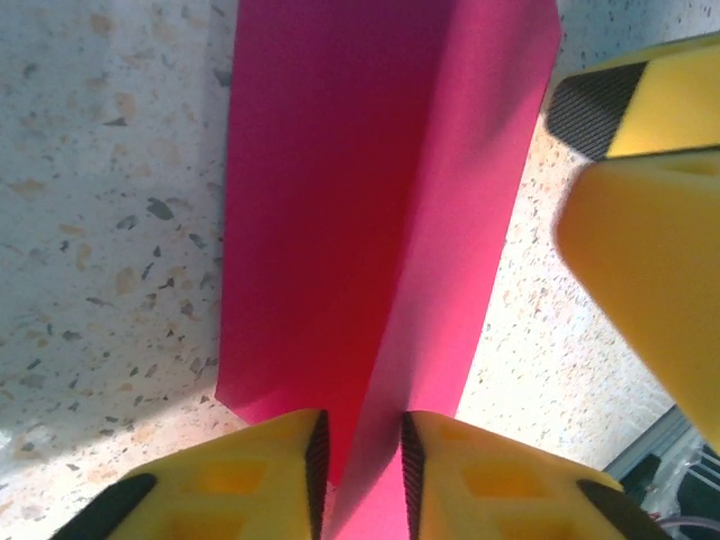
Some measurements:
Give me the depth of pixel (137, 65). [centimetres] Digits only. 7
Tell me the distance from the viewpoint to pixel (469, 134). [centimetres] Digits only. 8
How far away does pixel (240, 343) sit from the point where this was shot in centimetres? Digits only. 9
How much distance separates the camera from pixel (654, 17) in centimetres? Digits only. 15
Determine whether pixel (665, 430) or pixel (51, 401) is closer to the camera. pixel (51, 401)
